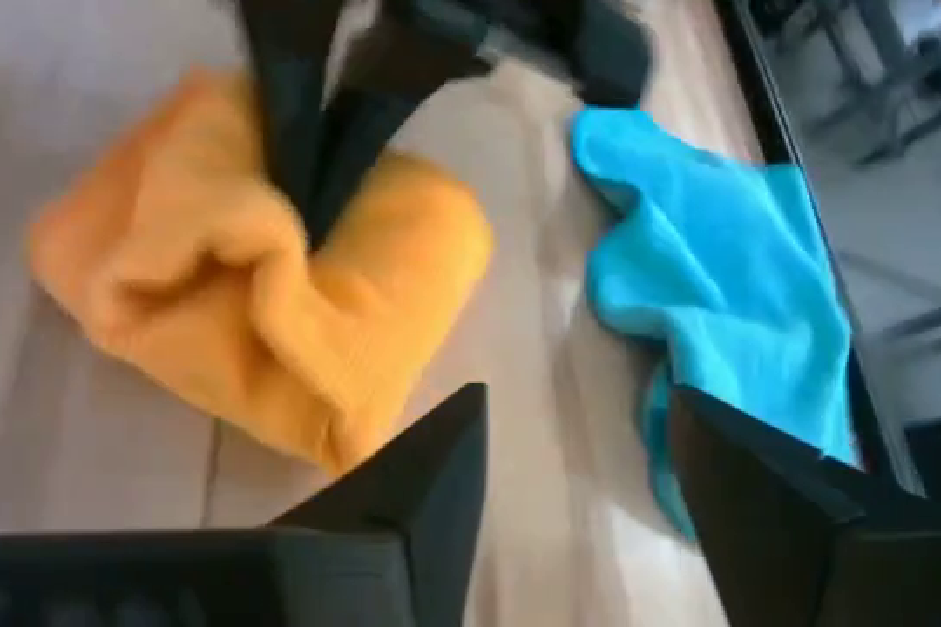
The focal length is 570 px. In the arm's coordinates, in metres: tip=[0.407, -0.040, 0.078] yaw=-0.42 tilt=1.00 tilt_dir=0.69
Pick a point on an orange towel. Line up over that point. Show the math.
Orange towel: pixel (288, 338)
Spot straight below the gripper: (402, 485)
Gap right in the picture ≈ -0.048 m
Gap up in the picture ≈ 0.021 m
Picture right, in the arm's axes = (cos(yaw), sin(yaw)) = (cos(-0.42), sin(-0.42)) = (0.913, -0.408)
Picture up, in the arm's axes = (-sin(yaw), cos(yaw)) = (0.408, 0.913)
Move = gap right · picture right + gap up · picture up = -0.048 · (0.913, -0.408) + 0.021 · (0.408, 0.913) = (-0.035, 0.039) m
New position = tip + move = (0.407, -0.040) + (-0.035, 0.039) = (0.372, -0.001) m
Length of the move = √((-0.035)² + 0.039²) = 0.052 m
Lined up already (within 0.02 m)? 0.052 ≥ 0.02, so no
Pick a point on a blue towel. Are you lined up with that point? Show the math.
Blue towel: pixel (710, 281)
Spot straight below the gripper: (402, 485)
Gap right in the picture ≈ 0.155 m
Gap up in the picture ≈ 0.123 m
Picture right, in the arm's axes = (cos(yaw), sin(yaw)) = (cos(-0.42), sin(-0.42)) = (0.913, -0.408)
Picture up, in the arm's axes = (-sin(yaw), cos(yaw)) = (0.408, 0.913)
Move = gap right · picture right + gap up · picture up = 0.155 · (0.913, -0.408) + 0.123 · (0.408, 0.913) = (0.192, 0.049) m
New position = tip + move = (0.407, -0.040) + (0.192, 0.049) = (0.599, 0.009) m
Length of the move = √(0.192² + 0.049²) = 0.198 m
Lined up (within 0.02 m)? 0.198 ≥ 0.02, so no
